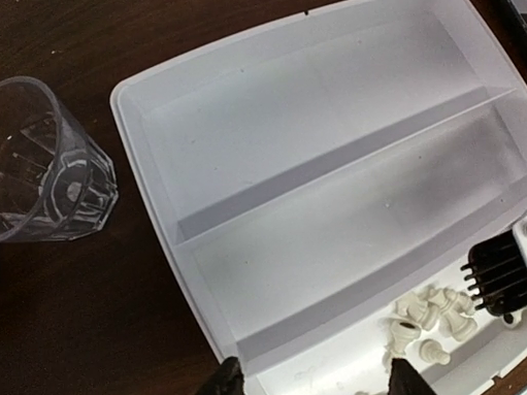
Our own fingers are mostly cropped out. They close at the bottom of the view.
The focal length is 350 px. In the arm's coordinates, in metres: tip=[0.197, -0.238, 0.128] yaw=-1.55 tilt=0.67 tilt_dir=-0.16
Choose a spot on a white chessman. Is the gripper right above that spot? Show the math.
White chessman: at (410, 306)
Going straight down, the gripper lands at: (289, 323)
Error right in the picture ≈ 0.076 m
Error up in the picture ≈ 0.009 m
Picture right, in the arm's axes = (cos(yaw), sin(yaw)) = (cos(-1.55), sin(-1.55)) = (0.021, -1.000)
Picture up, in the arm's axes = (-sin(yaw), cos(yaw)) = (1.000, 0.021)
Move = error right × picture right + error up × picture up = 0.076 × (0.021, -1.000) + 0.009 × (1.000, 0.021) = (0.011, -0.076) m
New position = tip + move = (0.197, -0.238) + (0.011, -0.076) = (0.208, -0.314) m
Distance to move = √(0.011² + (-0.076)²) = 0.077 m
Lined up (within 0.02 m)? 0.077 ≥ 0.02, so no
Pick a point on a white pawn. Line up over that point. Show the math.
White pawn: at (431, 351)
Going straight down, the gripper lands at: (289, 323)
Error right in the picture ≈ 0.093 m
Error up in the picture ≈ -0.022 m
Picture right, in the arm's axes = (cos(yaw), sin(yaw)) = (cos(-1.55), sin(-1.55)) = (0.021, -1.000)
Picture up, in the arm's axes = (-sin(yaw), cos(yaw)) = (1.000, 0.021)
Move = error right × picture right + error up × picture up = 0.093 × (0.021, -1.000) + (-0.022) × (1.000, 0.021) = (-0.020, -0.093) m
New position = tip + move = (0.197, -0.238) + (-0.020, -0.093) = (0.177, -0.331) m
Distance to move = √((-0.020)² + (-0.093)²) = 0.095 m
Lined up before moving (within 0.02 m)? 0.095 ≥ 0.02, so no
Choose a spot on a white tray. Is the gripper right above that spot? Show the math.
White tray: at (326, 155)
Going straight down, the gripper lands at: (289, 323)
Error right in the picture ≈ 0.022 m
Error up in the picture ≈ 0.109 m
Picture right, in the arm's axes = (cos(yaw), sin(yaw)) = (cos(-1.55), sin(-1.55)) = (0.021, -1.000)
Picture up, in the arm's axes = (-sin(yaw), cos(yaw)) = (1.000, 0.021)
Move = error right × picture right + error up × picture up = 0.022 × (0.021, -1.000) + 0.109 × (1.000, 0.021) = (0.109, -0.020) m
New position = tip + move = (0.197, -0.238) + (0.109, -0.020) = (0.306, -0.258) m
Distance to move = √(0.109² + (-0.020)²) = 0.111 m
Lined up (within 0.02 m)? 0.111 ≥ 0.02, so no
